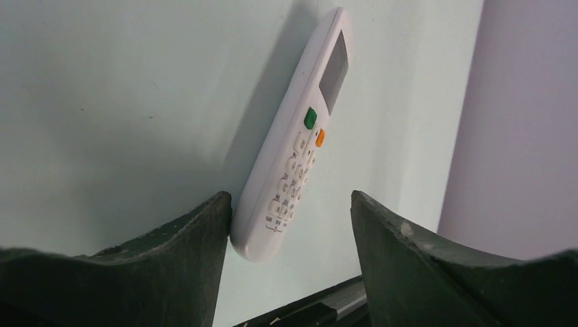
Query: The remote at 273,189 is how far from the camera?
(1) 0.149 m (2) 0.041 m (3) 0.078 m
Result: 1
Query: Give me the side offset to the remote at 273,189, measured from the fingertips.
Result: 0.008 m left
